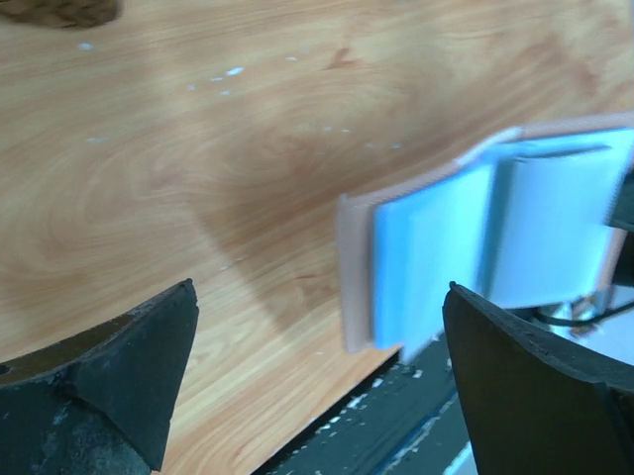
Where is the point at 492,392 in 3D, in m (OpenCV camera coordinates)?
(0.044, 0.039, 0.106)

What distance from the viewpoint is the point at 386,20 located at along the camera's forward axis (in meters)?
0.288

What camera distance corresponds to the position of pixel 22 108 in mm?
175

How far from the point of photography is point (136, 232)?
203mm

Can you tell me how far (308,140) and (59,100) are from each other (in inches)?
5.04

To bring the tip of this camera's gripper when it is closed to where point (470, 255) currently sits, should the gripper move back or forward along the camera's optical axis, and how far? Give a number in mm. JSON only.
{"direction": "forward", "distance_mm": 51}

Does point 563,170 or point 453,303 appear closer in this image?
point 453,303

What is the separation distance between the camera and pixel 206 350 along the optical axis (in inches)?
8.93

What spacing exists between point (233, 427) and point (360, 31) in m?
0.253

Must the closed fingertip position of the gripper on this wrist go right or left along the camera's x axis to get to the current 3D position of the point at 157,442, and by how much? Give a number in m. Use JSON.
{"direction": "left", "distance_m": 0.044}

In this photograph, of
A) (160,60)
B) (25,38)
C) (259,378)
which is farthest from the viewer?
(259,378)

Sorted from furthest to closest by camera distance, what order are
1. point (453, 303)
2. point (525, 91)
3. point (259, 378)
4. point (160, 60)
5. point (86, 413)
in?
point (525, 91) → point (259, 378) → point (160, 60) → point (453, 303) → point (86, 413)

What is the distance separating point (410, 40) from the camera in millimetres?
302

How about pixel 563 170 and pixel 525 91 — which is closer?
pixel 563 170

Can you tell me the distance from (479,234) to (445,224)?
2.7cm

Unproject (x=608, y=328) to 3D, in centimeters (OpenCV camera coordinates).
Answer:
(37.7, 11.7, 54.1)

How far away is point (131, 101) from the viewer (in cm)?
19.9

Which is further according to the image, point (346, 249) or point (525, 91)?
point (525, 91)

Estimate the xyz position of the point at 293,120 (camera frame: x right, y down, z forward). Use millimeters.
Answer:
(-14, -68, 250)

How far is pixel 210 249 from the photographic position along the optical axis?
0.225m

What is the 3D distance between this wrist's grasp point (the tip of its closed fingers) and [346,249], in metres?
0.036

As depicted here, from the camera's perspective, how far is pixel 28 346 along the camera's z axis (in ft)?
0.591

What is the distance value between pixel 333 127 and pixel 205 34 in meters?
0.090

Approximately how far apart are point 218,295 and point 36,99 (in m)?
0.120

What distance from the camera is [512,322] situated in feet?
0.347

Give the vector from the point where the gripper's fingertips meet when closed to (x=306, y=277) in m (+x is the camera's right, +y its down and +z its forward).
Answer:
(-0.008, 0.006, 0.113)

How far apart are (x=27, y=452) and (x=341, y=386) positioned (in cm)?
23.7
